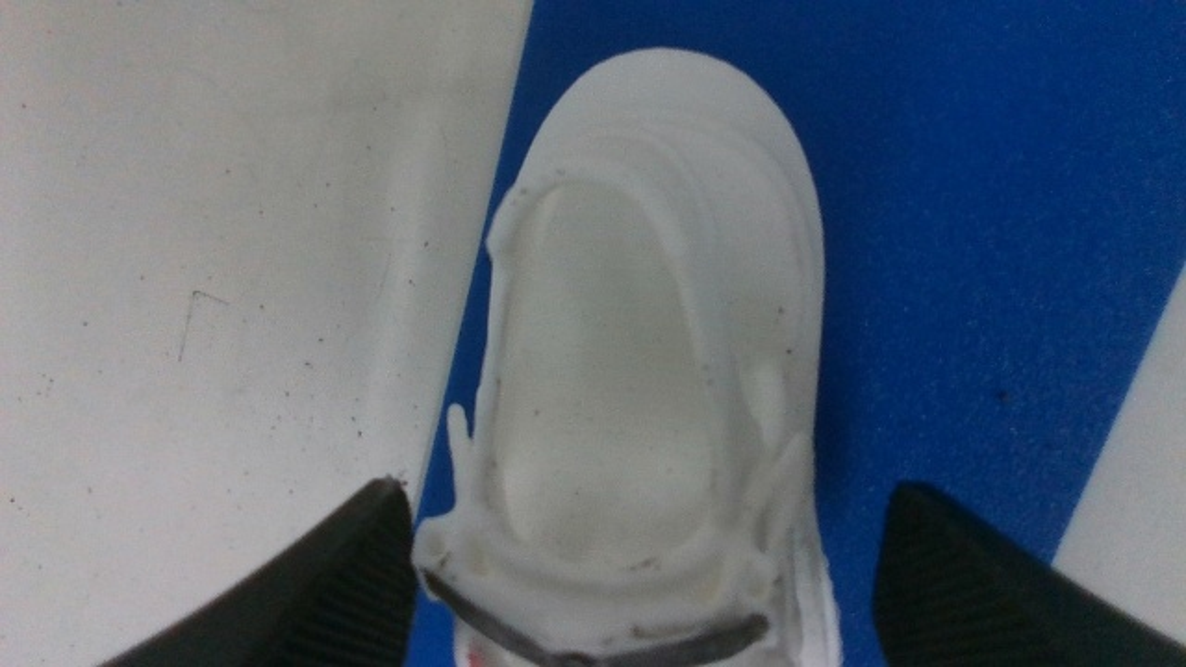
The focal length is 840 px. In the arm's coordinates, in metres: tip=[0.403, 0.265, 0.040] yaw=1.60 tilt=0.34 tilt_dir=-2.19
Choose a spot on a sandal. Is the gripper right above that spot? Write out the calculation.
Sandal: pixel (640, 371)
Where the gripper would land: (657, 522)
Error right in the picture ≈ -0.004 m
Error up in the picture ≈ 0.023 m
Picture right, in the arm's axes = (cos(yaw), sin(yaw)) = (cos(1.60), sin(1.60)) = (-0.029, 1.000)
Picture up, in the arm's axes = (-sin(yaw), cos(yaw)) = (-1.000, -0.029)
Move = error right · picture right + error up · picture up = -0.004 · (-0.029, 1.000) + 0.023 · (-1.000, -0.029) = (-0.023, -0.005) m
Goal = tip + move = (0.403, 0.265) + (-0.023, -0.005) = (0.380, 0.260) m
Distance to move = √((-0.023)² + (-0.005)²) = 0.024 m
Lined up (within 0.02 m)? 0.024 ≥ 0.02, so no
